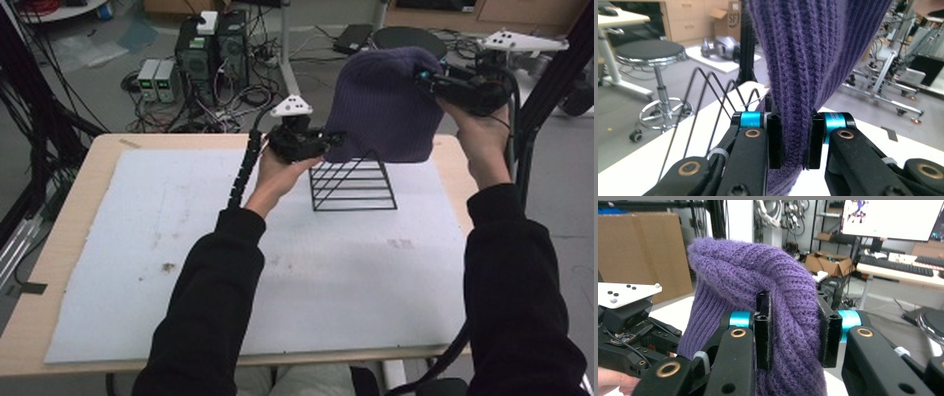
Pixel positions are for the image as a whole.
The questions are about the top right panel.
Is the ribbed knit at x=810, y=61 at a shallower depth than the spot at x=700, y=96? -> Yes.
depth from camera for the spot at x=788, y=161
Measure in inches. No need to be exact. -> 4 inches.
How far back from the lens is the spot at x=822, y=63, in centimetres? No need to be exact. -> 8 centimetres.
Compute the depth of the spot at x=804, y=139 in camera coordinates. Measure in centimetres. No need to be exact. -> 9 centimetres.
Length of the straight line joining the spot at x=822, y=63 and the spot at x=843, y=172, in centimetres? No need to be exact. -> 5 centimetres.
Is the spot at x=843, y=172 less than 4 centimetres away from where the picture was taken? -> No.
